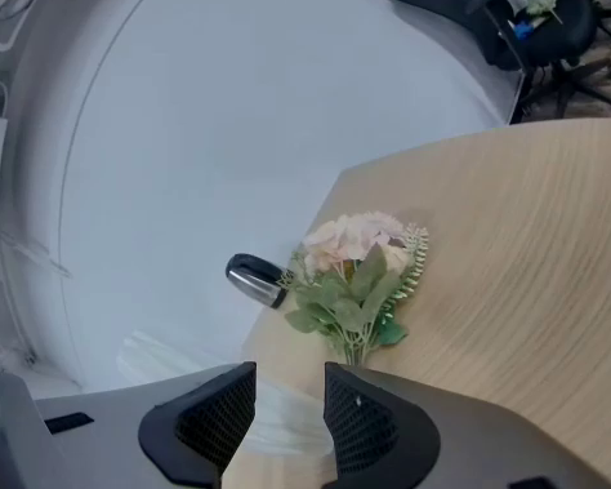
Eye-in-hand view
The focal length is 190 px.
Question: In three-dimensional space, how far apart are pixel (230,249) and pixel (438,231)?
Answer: Around 76.4 cm.

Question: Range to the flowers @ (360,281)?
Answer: Around 15.1 cm.

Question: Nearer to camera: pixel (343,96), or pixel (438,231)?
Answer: Pixel (438,231).

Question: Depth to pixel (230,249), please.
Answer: Around 79.6 cm.

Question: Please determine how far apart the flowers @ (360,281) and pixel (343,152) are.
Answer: Around 71.7 cm.

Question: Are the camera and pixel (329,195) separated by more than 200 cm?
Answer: No.

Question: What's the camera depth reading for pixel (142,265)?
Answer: Around 76.9 cm.

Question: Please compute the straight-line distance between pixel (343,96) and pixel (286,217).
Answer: Around 53.7 cm.

